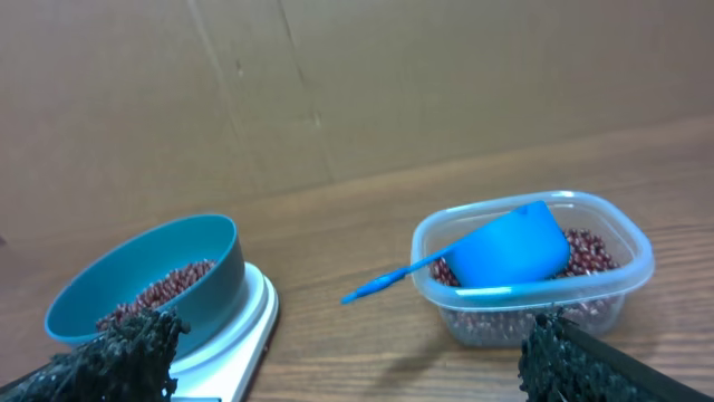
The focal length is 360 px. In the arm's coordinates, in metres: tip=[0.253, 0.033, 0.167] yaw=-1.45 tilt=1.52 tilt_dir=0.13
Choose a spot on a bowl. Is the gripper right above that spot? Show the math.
Bowl: at (194, 239)
Spot straight below the gripper: below the image
Gap right in the image ≈ -0.211 m
Gap up in the image ≈ 0.268 m
Image right, in the arm's axes = (cos(yaw), sin(yaw)) = (cos(-1.45), sin(-1.45)) = (0.121, -0.993)
Image up, in the arm's axes = (-sin(yaw), cos(yaw)) = (0.993, 0.121)
Move = gap right * image right + gap up * image up = -0.211 * (0.121, -0.993) + 0.268 * (0.993, 0.121) = (0.241, 0.242) m
New position = tip + move = (0.253, 0.033) + (0.241, 0.242) = (0.494, 0.275) m
Distance to move = sqrt(0.241^2 + 0.242^2) = 0.342 m
Lined up (within 0.02 m)? 0.342 >= 0.02, so no
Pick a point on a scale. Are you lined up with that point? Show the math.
Scale: at (214, 372)
Spot straight below the gripper: below the image
Gap right in the image ≈ -0.162 m
Gap up in the image ≈ 0.132 m
Image right, in the arm's axes = (cos(yaw), sin(yaw)) = (cos(-1.45), sin(-1.45)) = (0.121, -0.993)
Image up, in the arm's axes = (-sin(yaw), cos(yaw)) = (0.993, 0.121)
Move = gap right * image right + gap up * image up = -0.162 * (0.121, -0.993) + 0.132 * (0.993, 0.121) = (0.111, 0.177) m
New position = tip + move = (0.253, 0.033) + (0.111, 0.177) = (0.364, 0.210) m
Distance to move = sqrt(0.111^2 + 0.177^2) = 0.209 m
Lined up (within 0.02 m)? 0.209 >= 0.02, so no
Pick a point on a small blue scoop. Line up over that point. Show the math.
Small blue scoop: at (514, 251)
Spot straight below the gripper: below the image
Gap right in the image ≈ 0.086 m
Gap up in the image ≈ 0.128 m
Image right, in the arm's axes = (cos(yaw), sin(yaw)) = (cos(-1.45), sin(-1.45)) = (0.121, -0.993)
Image up, in the arm's axes = (-sin(yaw), cos(yaw)) = (0.993, 0.121)
Move = gap right * image right + gap up * image up = 0.086 * (0.121, -0.993) + 0.128 * (0.993, 0.121) = (0.138, -0.070) m
New position = tip + move = (0.253, 0.033) + (0.138, -0.070) = (0.391, -0.037) m
Distance to move = sqrt(0.138^2 + (-0.070)^2) = 0.155 m
Already lined up (within 0.02 m)? 0.155 >= 0.02, so no
